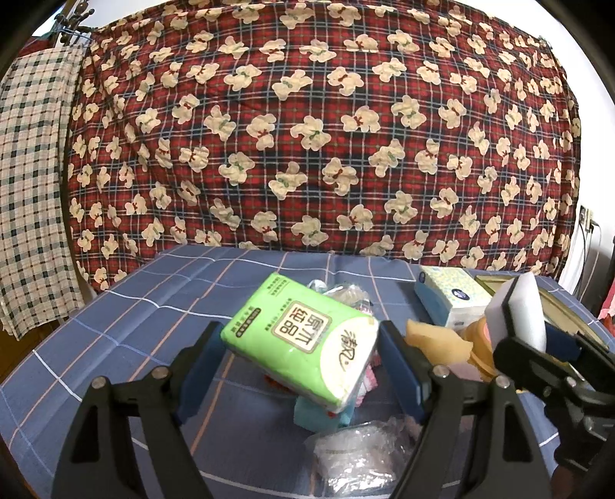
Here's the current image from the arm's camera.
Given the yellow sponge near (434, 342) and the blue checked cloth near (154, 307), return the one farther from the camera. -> blue checked cloth
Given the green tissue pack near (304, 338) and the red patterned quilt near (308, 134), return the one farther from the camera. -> red patterned quilt
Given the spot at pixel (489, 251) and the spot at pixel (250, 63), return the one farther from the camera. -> spot at pixel (489, 251)
